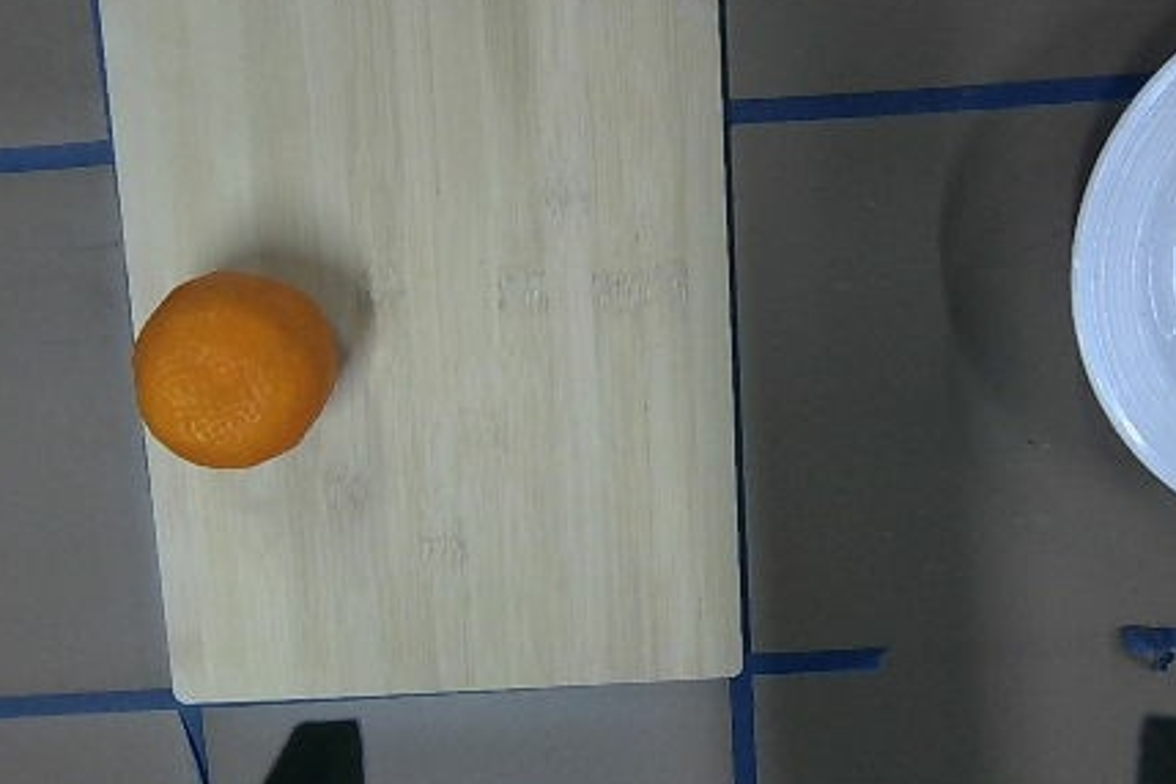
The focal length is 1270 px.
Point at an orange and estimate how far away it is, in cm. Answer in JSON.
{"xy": [237, 368], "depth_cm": 44.9}
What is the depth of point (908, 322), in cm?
53.2
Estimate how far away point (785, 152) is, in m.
0.519
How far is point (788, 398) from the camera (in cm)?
53.6
